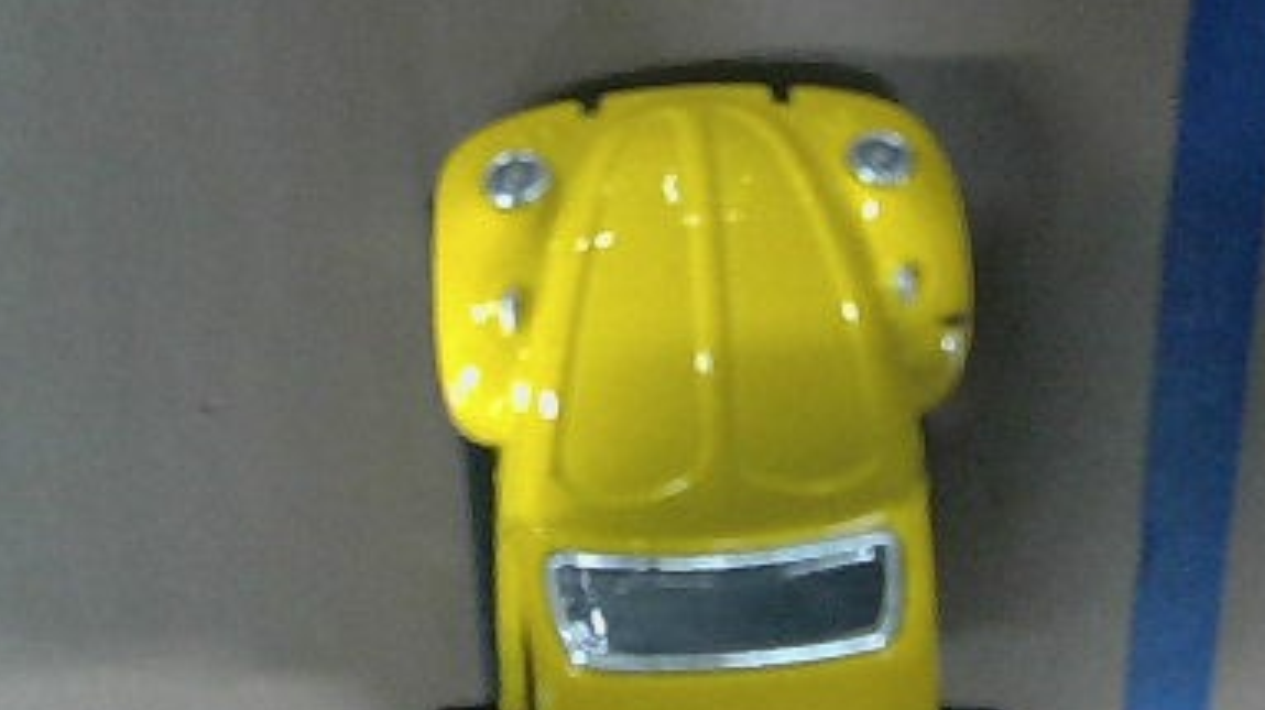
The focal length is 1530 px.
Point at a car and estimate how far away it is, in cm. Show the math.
Location: (701, 523)
Endpoints: (493, 546), (936, 546)
Apparent size = 936 - 493 = 443 px
Real size ≈ 3.9 cm
Depth = focal length * real size / apparent size = 1530 * 3.9 / 443 = 13.5 cm
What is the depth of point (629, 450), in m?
0.132
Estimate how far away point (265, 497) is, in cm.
15.8
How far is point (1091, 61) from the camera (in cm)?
14.9
